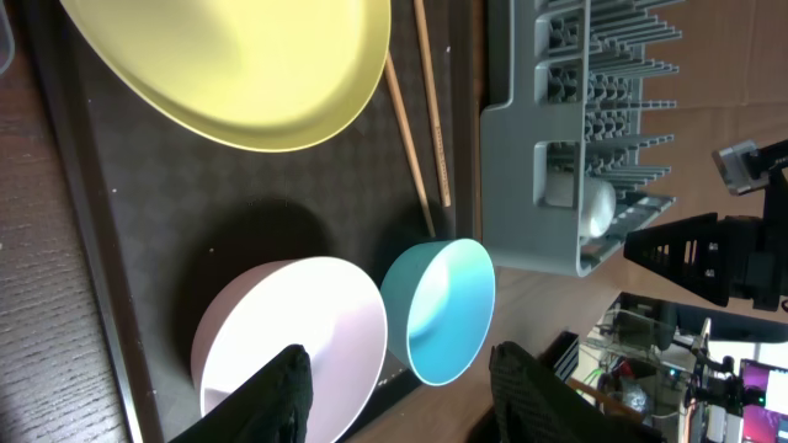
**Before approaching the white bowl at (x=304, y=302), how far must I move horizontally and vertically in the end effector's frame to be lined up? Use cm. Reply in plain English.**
You'd move 5.9 cm left and 8.9 cm down.

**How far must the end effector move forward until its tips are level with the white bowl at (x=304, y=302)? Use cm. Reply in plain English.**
14.0 cm.

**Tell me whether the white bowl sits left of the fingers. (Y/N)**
Y.

